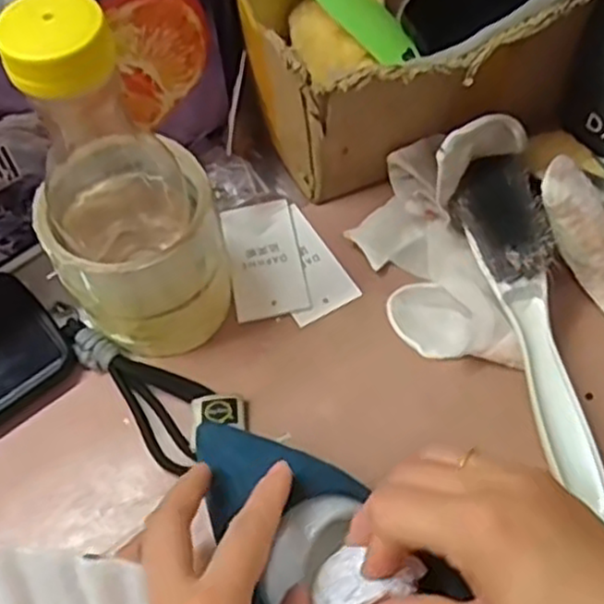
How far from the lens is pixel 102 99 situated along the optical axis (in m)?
0.299

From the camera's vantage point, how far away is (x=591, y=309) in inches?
16.40

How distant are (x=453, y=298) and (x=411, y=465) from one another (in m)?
0.151

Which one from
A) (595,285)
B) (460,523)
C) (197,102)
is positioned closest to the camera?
(460,523)

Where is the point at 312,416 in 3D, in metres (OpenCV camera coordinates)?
(0.006, 0.062, 0.395)

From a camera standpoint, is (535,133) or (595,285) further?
(535,133)

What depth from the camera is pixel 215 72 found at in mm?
458

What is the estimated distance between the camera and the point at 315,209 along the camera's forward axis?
1.531ft

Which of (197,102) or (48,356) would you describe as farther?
(197,102)

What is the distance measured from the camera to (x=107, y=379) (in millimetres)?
408

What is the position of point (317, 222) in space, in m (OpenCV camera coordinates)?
(0.010, -0.050, 0.461)

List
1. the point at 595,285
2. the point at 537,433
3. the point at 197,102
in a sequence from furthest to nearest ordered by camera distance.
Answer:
the point at 197,102, the point at 595,285, the point at 537,433

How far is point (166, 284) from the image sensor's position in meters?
0.374

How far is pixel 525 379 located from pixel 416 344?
62 millimetres

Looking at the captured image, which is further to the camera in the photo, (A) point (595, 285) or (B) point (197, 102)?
(B) point (197, 102)

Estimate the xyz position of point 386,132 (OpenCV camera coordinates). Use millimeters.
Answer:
(50, -99, 433)

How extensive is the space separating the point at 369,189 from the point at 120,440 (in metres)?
0.215

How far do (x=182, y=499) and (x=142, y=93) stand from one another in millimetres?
237

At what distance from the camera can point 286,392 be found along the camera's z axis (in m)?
0.402

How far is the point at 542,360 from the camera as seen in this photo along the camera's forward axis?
0.382 meters

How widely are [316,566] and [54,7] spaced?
0.787 ft

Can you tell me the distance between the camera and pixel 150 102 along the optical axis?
43.5cm

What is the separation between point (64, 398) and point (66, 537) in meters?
0.077
